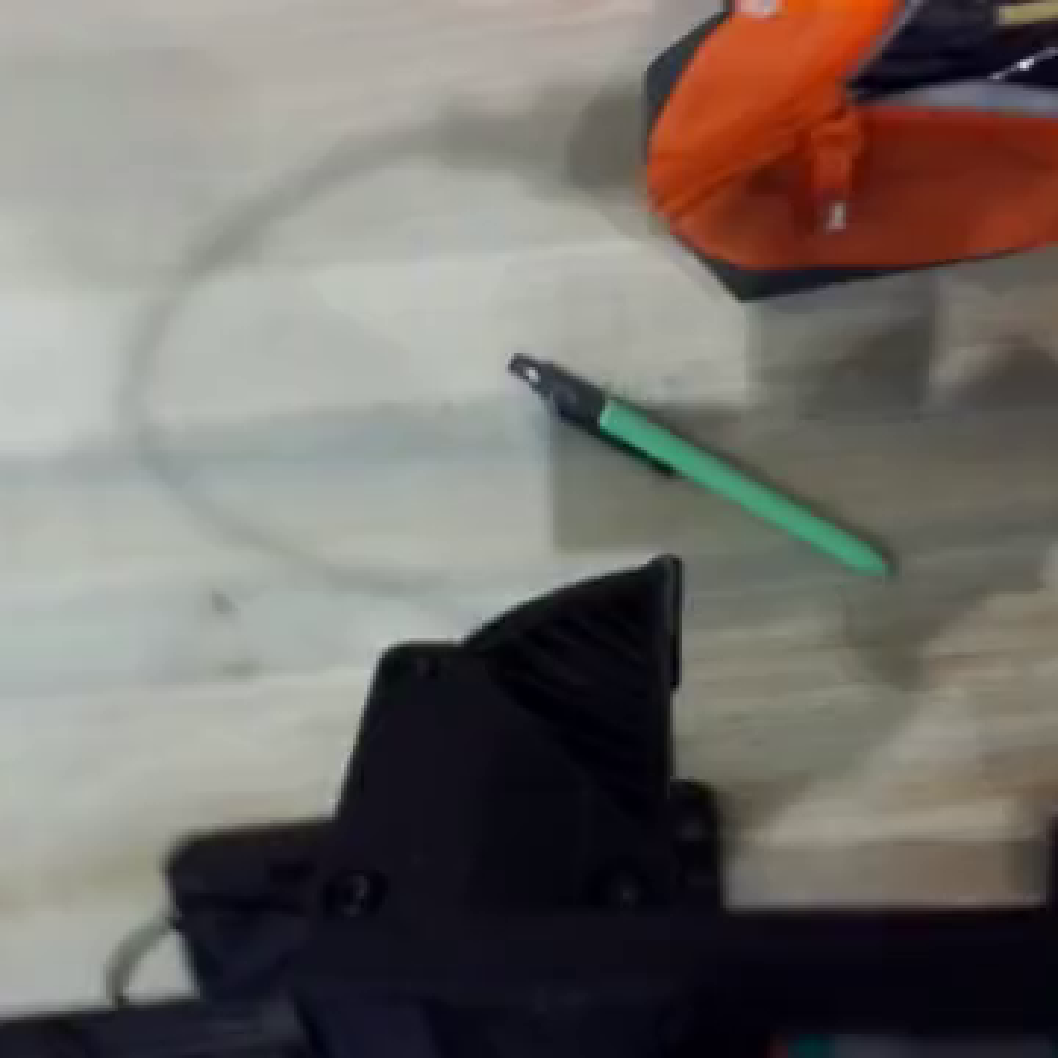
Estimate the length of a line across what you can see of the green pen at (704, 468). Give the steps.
Physical size ≈ 14.7 cm
Edges: (509, 366), (889, 565)
Size in the image = √((889 - 509)² + (565 - 366)²) = 429 px
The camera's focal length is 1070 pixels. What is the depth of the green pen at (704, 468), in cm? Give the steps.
Distance = focal length · physical size / size in the image = 1070 · 14.7 / 429 = 36.7 cm
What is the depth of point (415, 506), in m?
0.365
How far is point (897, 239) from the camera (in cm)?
29.3
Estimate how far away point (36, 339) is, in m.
0.345
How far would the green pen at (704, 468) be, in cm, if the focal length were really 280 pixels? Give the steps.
Distance = focal length · physical size / size in the image = 280 · 14.7 / 429 = 9.6 cm
